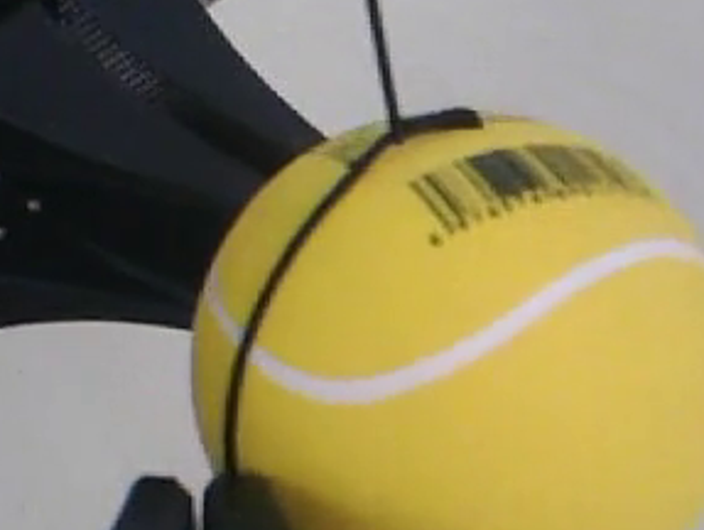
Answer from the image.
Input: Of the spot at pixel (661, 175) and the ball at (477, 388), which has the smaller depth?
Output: The ball at (477, 388) is closer to the camera.
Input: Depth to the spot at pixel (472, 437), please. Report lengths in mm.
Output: 109 millimeters, roughly.
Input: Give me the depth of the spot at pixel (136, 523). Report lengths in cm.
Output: It's roughly 10 centimeters from the lens.
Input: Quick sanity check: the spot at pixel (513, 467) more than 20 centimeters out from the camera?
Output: No
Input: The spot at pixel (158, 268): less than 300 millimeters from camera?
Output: Yes
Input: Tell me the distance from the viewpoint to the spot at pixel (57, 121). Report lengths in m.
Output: The camera is 0.16 meters from the spot at pixel (57, 121).
